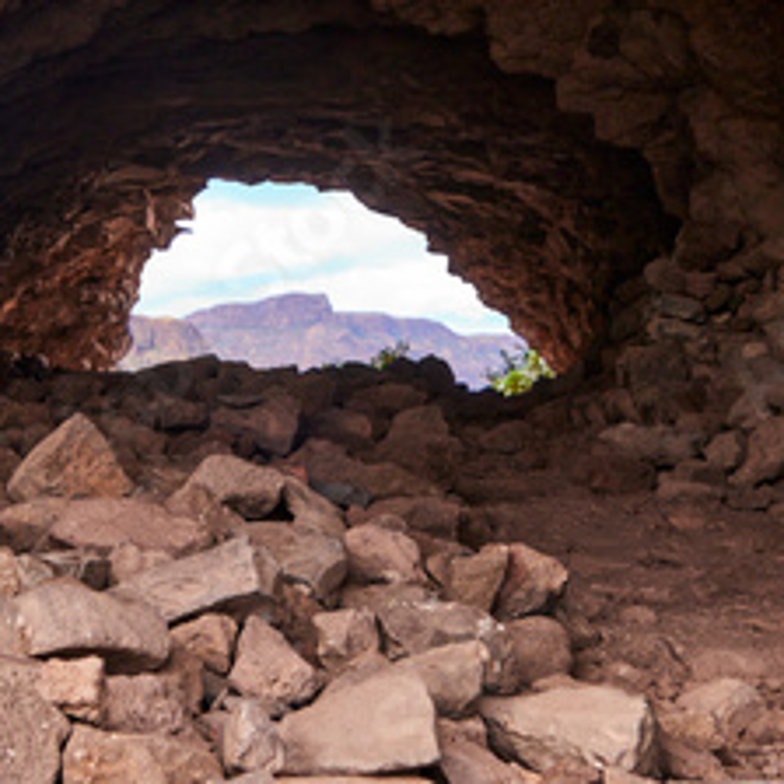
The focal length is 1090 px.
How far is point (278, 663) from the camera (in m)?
2.822
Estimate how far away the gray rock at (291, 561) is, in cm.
346.5
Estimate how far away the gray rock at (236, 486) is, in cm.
393.2
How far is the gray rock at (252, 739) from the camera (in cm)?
244.3
